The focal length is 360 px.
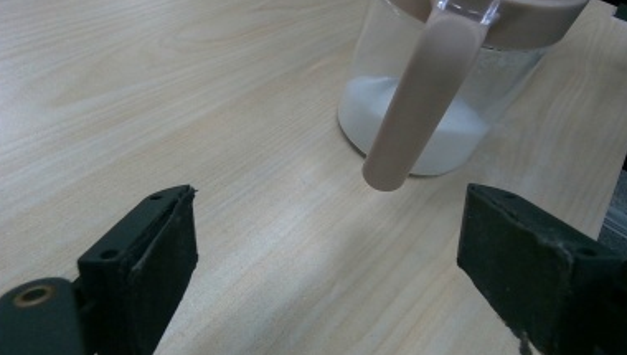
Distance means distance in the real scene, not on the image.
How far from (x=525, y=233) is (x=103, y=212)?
0.486ft

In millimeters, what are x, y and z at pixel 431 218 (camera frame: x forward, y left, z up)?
(176, -57, -20)

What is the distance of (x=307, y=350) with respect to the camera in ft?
0.417

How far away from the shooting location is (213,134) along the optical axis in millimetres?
183

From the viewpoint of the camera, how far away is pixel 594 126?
0.837ft

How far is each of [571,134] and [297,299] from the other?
0.722 ft

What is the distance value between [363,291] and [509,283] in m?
0.075

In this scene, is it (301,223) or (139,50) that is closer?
(301,223)

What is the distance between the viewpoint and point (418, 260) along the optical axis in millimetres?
160

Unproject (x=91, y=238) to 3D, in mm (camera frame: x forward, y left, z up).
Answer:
(137, 87, -24)

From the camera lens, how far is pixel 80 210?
5.62 inches

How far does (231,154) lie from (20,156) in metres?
0.093

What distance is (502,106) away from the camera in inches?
6.50

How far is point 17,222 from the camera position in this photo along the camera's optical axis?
13.5cm

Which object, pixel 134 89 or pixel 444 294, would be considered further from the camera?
pixel 134 89

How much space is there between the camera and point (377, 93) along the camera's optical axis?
16.5cm

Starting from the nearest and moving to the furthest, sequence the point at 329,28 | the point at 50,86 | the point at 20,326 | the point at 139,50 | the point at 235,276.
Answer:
the point at 20,326 → the point at 235,276 → the point at 50,86 → the point at 139,50 → the point at 329,28
